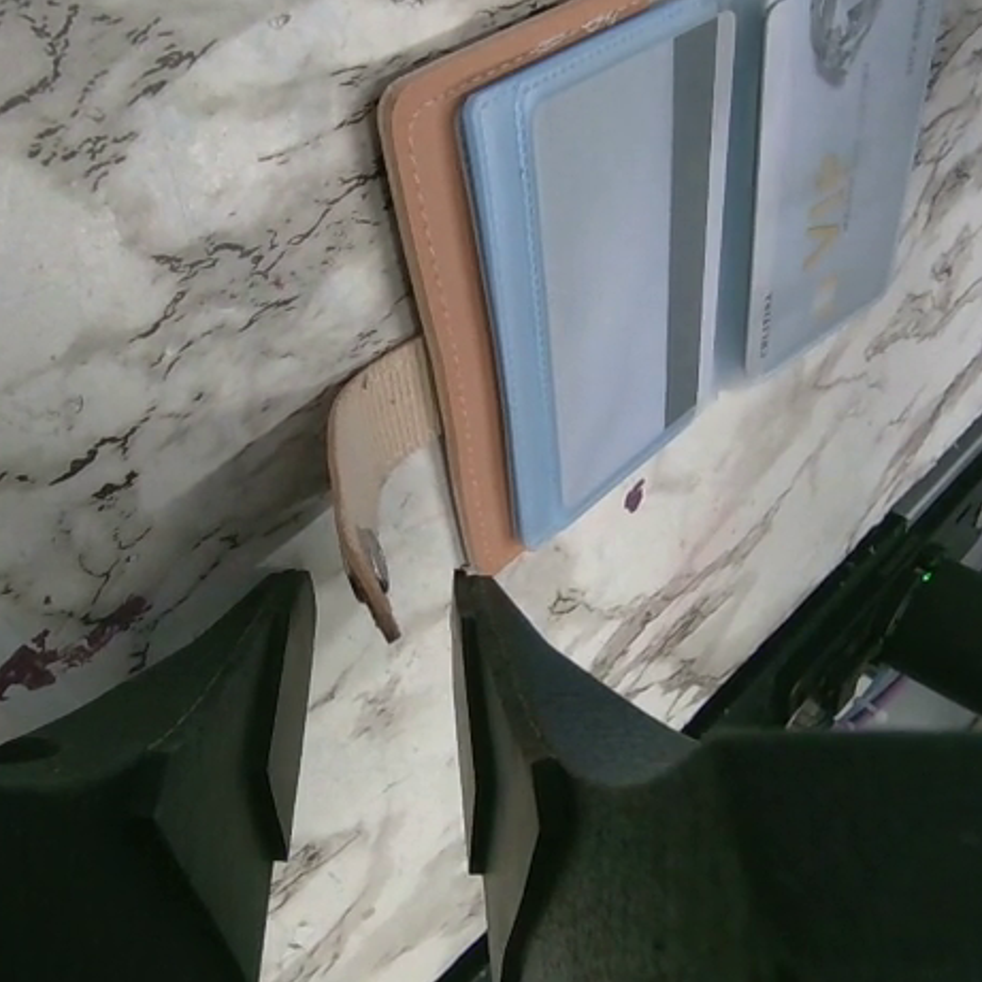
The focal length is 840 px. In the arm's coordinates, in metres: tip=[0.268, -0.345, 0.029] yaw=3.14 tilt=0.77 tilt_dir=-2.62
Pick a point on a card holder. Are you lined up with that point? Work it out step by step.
Card holder: at (593, 148)
Where the gripper would land if it went straight down: (380, 593)
Error right in the image: about 0.046 m
Error up in the image: about 0.071 m
Image right, in the arm's axes = (cos(yaw), sin(yaw)) = (cos(3.14), sin(3.14)) = (-1.000, 0.002)
Image up, in the arm's axes = (-sin(yaw), cos(yaw)) = (-0.002, -1.000)
Move = error right * image right + error up * image up = 0.046 * (-1.000, 0.002) + 0.071 * (-0.002, -1.000) = (-0.046, -0.071) m
Target = tip + move = (0.268, -0.345) + (-0.046, -0.071) = (0.222, -0.416) m
Length of the move = sqrt((-0.046)^2 + (-0.071)^2) = 0.085 m
Lined up (within 0.02 m)? 0.085 >= 0.02, so no
